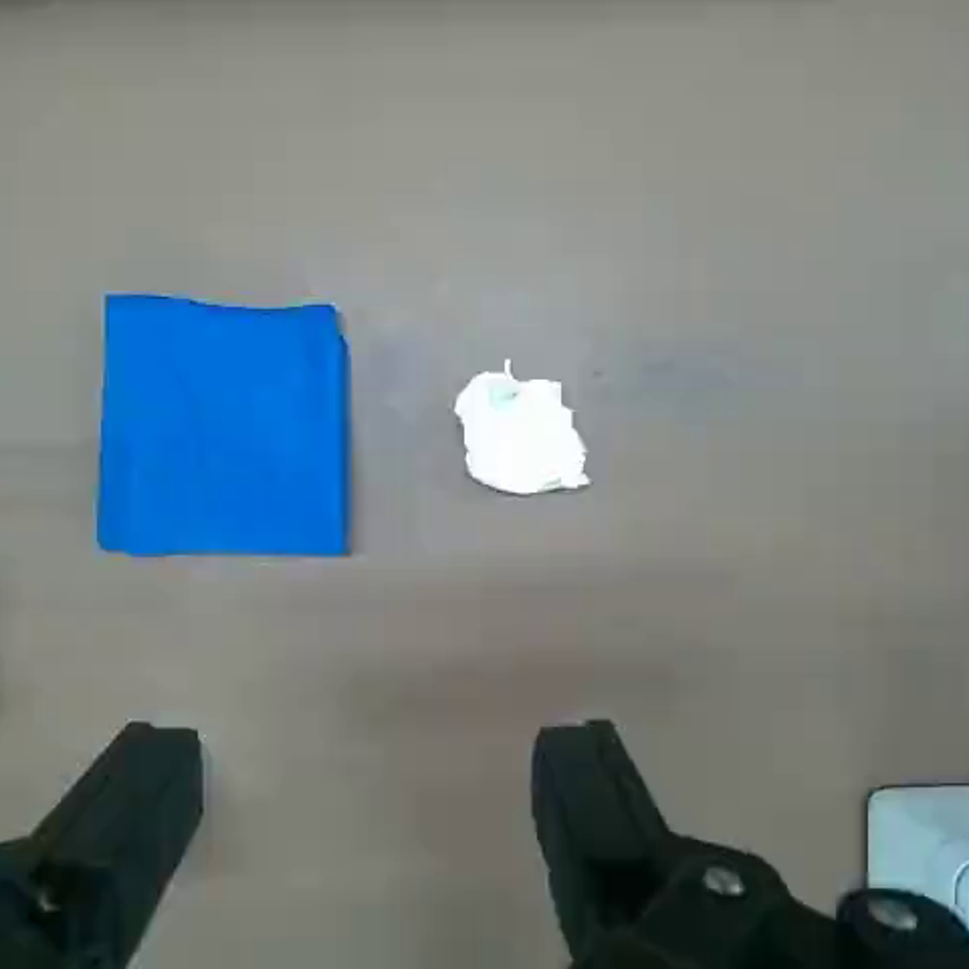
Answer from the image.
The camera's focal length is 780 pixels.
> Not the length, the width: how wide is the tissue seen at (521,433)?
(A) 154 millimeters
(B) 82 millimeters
B
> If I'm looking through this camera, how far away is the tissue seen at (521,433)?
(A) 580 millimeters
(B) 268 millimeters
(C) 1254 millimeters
A
